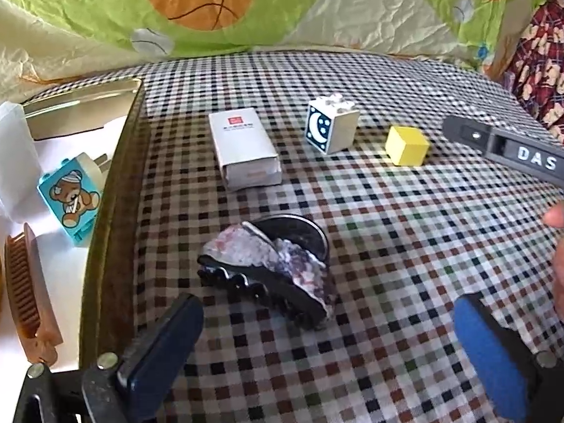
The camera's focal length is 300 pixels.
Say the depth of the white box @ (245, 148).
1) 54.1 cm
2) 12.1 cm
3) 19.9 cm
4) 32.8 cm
3

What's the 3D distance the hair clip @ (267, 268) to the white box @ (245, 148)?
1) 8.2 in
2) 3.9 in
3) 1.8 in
2

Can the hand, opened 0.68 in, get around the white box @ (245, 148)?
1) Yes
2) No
2

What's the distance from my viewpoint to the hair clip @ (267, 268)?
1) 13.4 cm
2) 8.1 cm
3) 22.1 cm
1

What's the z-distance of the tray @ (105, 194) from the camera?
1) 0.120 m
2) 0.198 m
1

